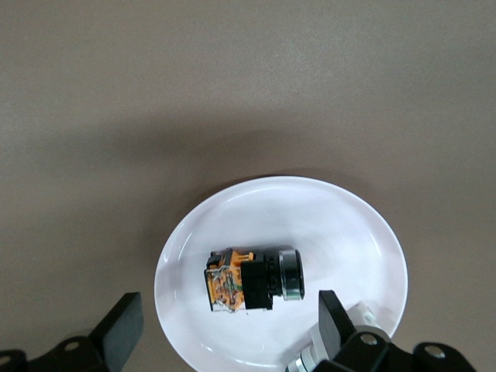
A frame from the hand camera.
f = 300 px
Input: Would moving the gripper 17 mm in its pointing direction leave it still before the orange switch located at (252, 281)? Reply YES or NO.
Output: YES
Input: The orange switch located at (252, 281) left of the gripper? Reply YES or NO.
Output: NO
